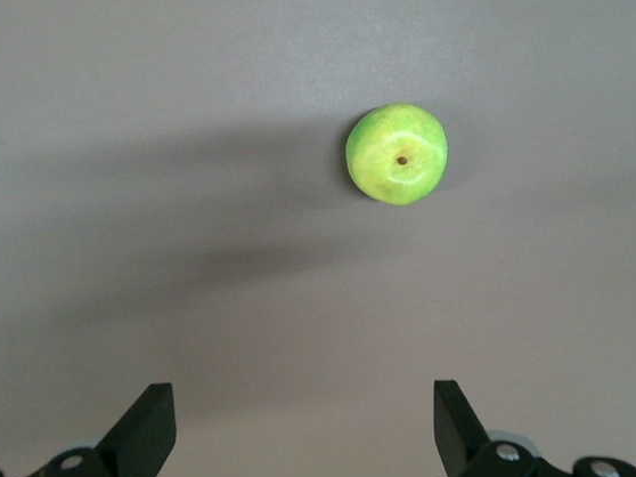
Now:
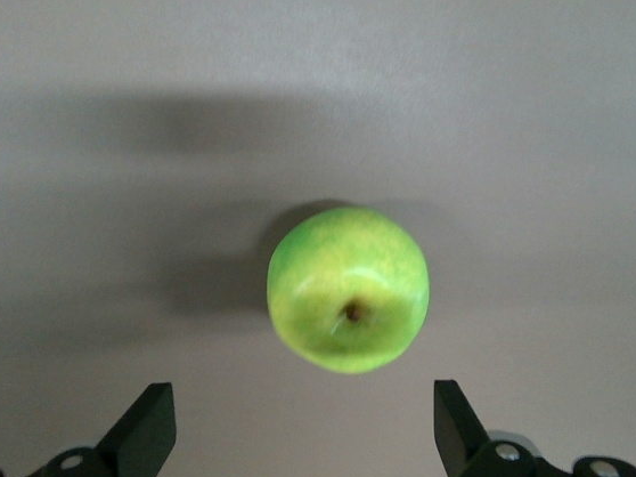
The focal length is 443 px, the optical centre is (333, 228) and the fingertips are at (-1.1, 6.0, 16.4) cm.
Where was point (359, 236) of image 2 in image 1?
[399, 112]
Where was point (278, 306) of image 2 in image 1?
[357, 163]
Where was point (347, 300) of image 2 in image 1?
[397, 151]
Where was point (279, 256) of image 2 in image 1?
[352, 136]
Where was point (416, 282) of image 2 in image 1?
[437, 135]
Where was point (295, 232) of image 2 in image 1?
[359, 123]
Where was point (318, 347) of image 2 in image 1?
[383, 185]
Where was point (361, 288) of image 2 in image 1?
[405, 142]
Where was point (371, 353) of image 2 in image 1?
[415, 184]
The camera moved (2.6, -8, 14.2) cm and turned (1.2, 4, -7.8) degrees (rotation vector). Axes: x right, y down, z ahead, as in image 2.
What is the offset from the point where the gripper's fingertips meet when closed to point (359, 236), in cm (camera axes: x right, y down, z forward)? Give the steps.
Match in image 1: (399, 112)
Lens distortion: small
Without the rotation = (399, 112) rotated by (-1.2, -4, 7.8) degrees = (382, 131)
Parallax in y = 131 - 236 = -105 px
Pixels from centre = 131 - 228 = -97 px
Depth = (focal length * move down - pixels from centre * move ahead) / parallax = (443 * (-8) - (-97) * 14.2) / (-105) = (-3544 - (-1377.4)) / (-105) = -2166.6 / (-105) = 20.6 cm
Right of the camera = (x - centre x) * depth / focal length = (359 - 333) * 20.6 / 443 = 1.2 cm
Down from the camera = (y - centre y) * depth / focal length = (236 - 228) * 20.6 / 443 = 0.4 cm
Offset = (right, down, depth) - fingertips = (1.2, 0.4, 20.6) - (-1.1, 6.0, 16.4) = (2.3, -5.6, 4.2) cm
Is that point where the fingertips would close? no
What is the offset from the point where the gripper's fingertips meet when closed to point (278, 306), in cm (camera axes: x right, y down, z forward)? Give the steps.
Match in image 1: (357, 163)
Lens distortion: small
Without the rotation = (357, 163) rotated by (-1.2, -4, 7.8) degrees = (334, 174)
Parallax in y = 174 - 306 = -132 px
Pixels from centre = 174 - 228 = -54 px
Depth = (focal length * move down - pixels from centre * move ahead) / parallax = (443 * (-8) - (-54) * 14.2) / (-132) = (-3544 - (-766.8)) / (-132) = -2777.2 / (-132) = 21.0 cm
Right of the camera = (x - centre x) * depth / focal length = (278 - 333) * 21.0 / 443 = -2.6 cm
Down from the camera = (y - centre y) * depth / focal length = (306 - 228) * 21.0 / 443 = 3.7 cm
Offset = (right, down, depth) - fingertips = (-2.6, 3.7, 21.0) - (-1.1, 6.0, 16.4) = (-1.5, -2.3, 4.6) cm
Is that point where the fingertips would close? no
